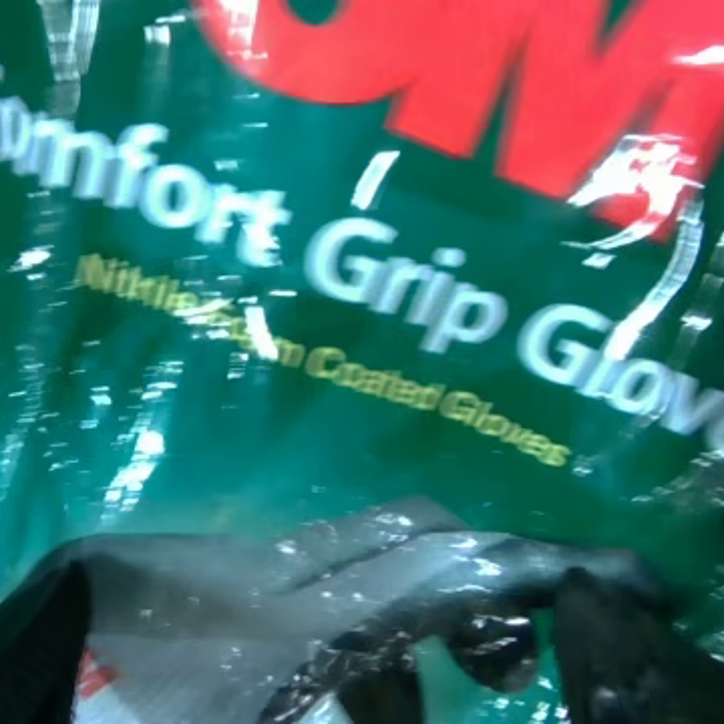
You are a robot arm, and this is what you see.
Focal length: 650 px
Project the fingertip-to-packet near 290,381 vector onto the approach axis: how long is it, in centimetres? A rough figure will do.
=> 1 cm.
Before grasping the packet near 290,381, what lateral and vertical alignment move is needed?
1) 0 cm to the left and 3 cm down
2) 0 cm to the left and 3 cm up
=> 2)
